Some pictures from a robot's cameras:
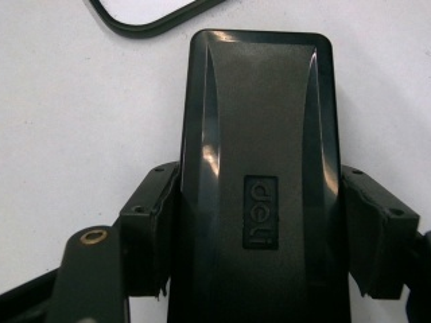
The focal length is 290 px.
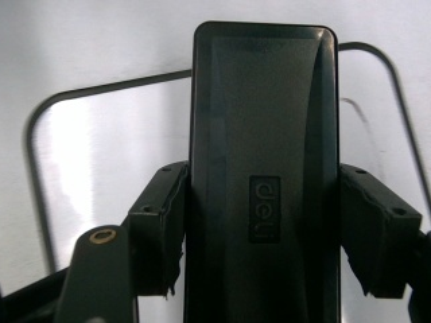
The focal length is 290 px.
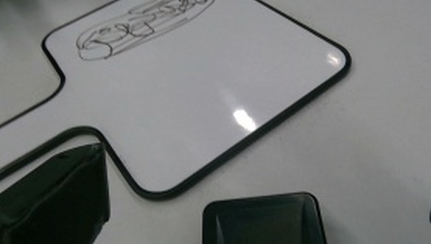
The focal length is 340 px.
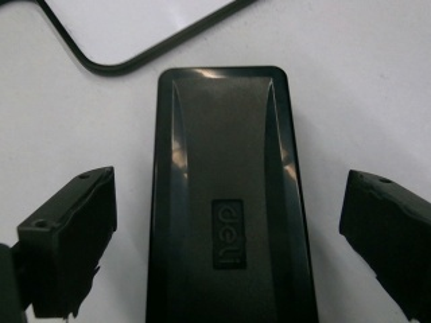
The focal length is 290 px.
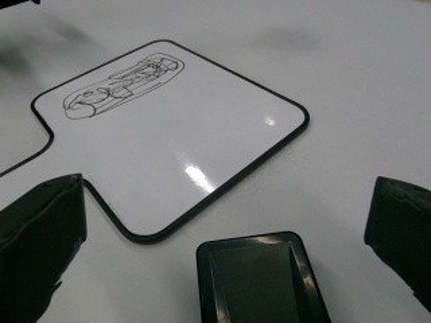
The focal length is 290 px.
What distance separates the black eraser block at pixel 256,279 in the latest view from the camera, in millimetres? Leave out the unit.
121
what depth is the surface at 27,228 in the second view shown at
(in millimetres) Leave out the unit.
118
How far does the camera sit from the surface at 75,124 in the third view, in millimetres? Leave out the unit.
221
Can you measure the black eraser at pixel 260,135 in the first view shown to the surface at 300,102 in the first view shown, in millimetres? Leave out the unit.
15
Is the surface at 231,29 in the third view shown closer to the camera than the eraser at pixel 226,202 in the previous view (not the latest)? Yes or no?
no
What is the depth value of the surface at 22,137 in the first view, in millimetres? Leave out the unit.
121
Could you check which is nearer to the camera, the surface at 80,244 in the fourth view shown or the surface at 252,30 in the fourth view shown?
surface at 80,244 in the fourth view shown
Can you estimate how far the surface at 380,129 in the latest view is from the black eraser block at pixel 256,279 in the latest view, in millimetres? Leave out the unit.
151
